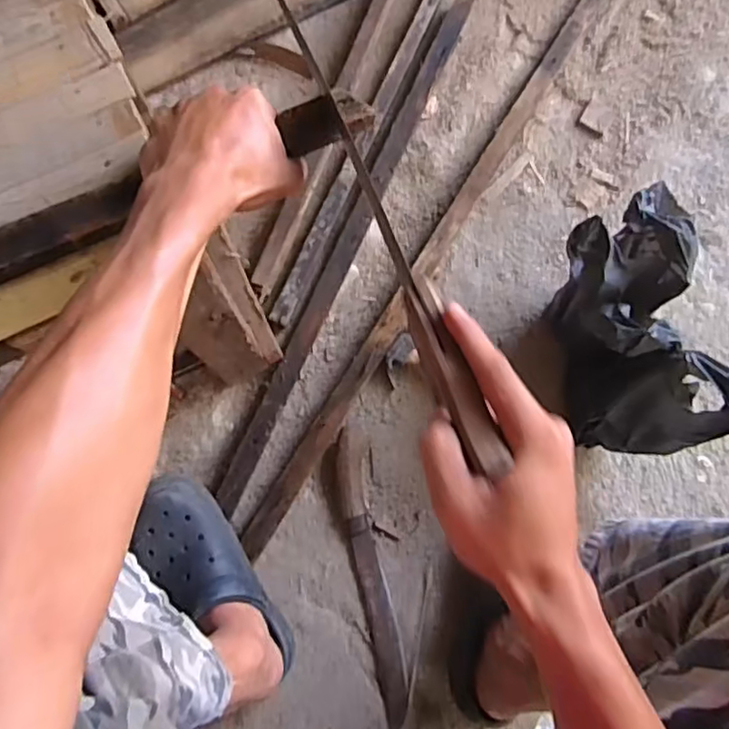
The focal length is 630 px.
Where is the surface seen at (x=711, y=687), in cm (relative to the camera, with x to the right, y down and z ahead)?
(22.2, 20.4, 41.3)

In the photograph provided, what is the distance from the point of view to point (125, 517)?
0.955ft

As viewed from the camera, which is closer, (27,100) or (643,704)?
(643,704)

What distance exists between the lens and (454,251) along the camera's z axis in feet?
2.960

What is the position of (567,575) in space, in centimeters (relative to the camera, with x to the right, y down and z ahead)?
(10.2, 10.3, 32.0)

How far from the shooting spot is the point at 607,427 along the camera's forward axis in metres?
0.791

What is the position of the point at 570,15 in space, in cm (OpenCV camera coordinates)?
(32.3, -54.8, 92.4)

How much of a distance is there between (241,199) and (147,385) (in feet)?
0.471

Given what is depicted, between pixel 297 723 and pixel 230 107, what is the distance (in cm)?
70.2

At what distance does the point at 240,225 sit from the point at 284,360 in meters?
0.205

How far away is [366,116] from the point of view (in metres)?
0.441

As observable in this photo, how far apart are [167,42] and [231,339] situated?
1.700ft

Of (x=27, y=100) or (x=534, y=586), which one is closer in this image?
(x=534, y=586)

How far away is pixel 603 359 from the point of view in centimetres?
77.7

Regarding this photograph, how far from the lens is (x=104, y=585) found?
276 millimetres

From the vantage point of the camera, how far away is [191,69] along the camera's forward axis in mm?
897

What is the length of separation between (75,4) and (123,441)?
0.385 m

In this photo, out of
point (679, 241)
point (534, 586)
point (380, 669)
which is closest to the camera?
point (534, 586)

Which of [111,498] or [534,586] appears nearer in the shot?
[111,498]

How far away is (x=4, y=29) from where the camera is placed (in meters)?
0.468

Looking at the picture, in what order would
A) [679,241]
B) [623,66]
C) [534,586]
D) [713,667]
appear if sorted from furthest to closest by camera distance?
[623,66], [679,241], [713,667], [534,586]

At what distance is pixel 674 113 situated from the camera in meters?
0.938

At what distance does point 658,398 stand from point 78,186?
2.086 feet
